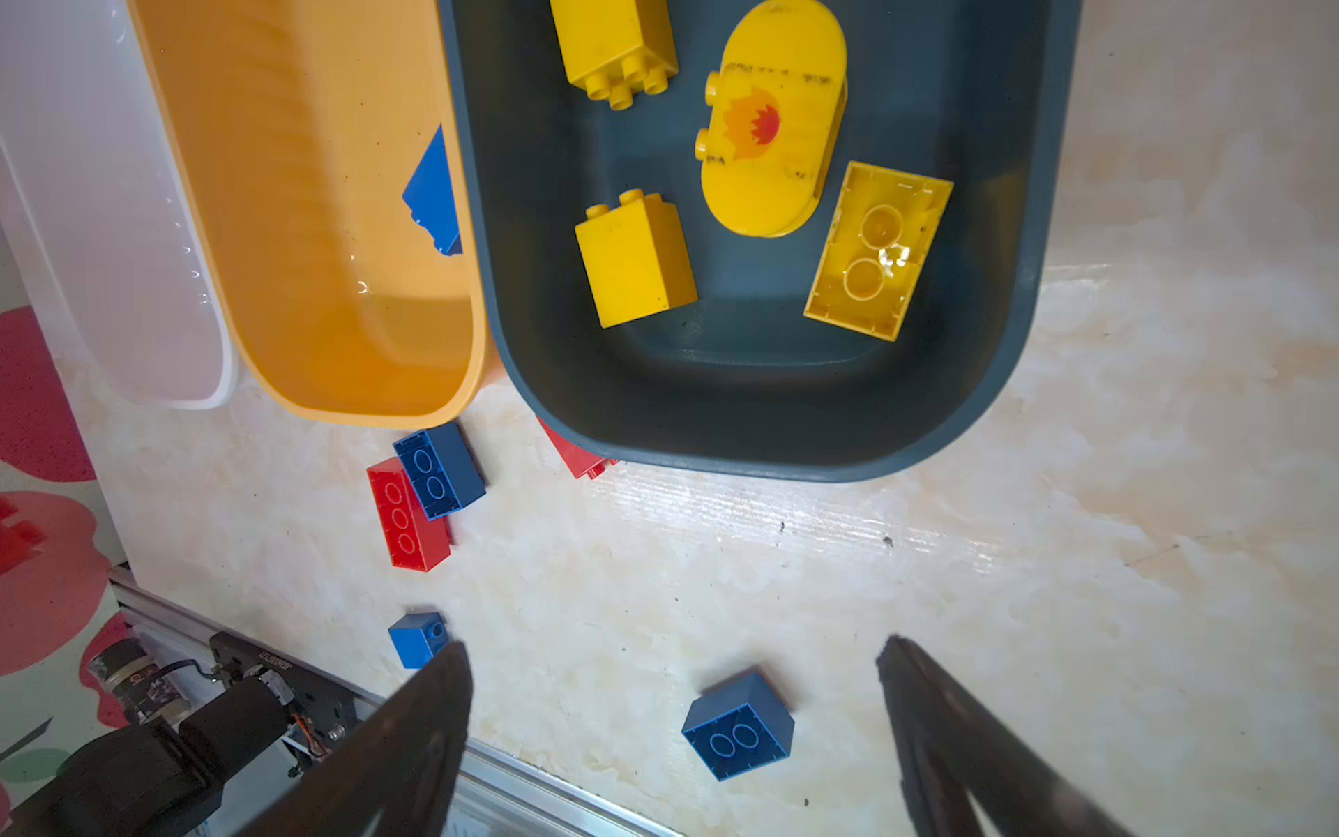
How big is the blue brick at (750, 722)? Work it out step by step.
True span: about 5.4 cm
Endpoints: (695, 749), (784, 707)
Apparent span = sqrt((784 - 695)^2 + (749 - 707)^2) = 98 px
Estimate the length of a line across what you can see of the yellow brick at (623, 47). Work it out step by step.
True span: about 4.0 cm
Endpoints: (563, 58), (672, 40)
Apparent span = sqrt((672 - 563)^2 + (58 - 40)^2) = 110 px
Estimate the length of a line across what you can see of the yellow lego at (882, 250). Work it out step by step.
True span: about 3.1 cm
Endpoints: (829, 234), (923, 262)
Apparent span = sqrt((923 - 829)^2 + (262 - 234)^2) = 98 px
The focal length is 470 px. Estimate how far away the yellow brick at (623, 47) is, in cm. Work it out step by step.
Distance = focal length * true span / apparent span = 470 * 4.0 / 110 = 17.1 cm
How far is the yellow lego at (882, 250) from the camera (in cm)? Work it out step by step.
Distance = focal length * true span / apparent span = 470 * 3.1 / 98 = 14.9 cm
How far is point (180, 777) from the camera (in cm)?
35.7
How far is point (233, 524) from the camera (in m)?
0.417
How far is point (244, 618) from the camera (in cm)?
45.7
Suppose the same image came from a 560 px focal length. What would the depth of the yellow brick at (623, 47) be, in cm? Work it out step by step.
Distance = focal length * true span / apparent span = 560 * 4.0 / 110 = 20.4 cm
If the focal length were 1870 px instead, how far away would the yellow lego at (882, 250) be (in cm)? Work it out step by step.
Distance = focal length * true span / apparent span = 1870 * 3.1 / 98 = 59.2 cm
